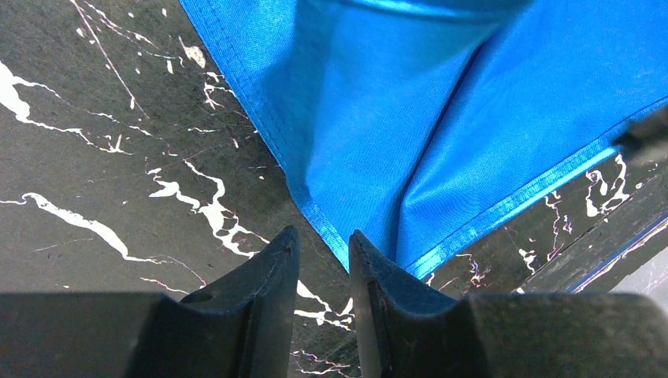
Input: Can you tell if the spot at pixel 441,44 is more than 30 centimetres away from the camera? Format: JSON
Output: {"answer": false}
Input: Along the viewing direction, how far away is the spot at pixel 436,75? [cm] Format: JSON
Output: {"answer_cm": 17.0}
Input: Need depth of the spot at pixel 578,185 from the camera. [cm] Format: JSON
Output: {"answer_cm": 25.6}
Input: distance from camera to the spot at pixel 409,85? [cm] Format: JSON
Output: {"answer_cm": 16.8}
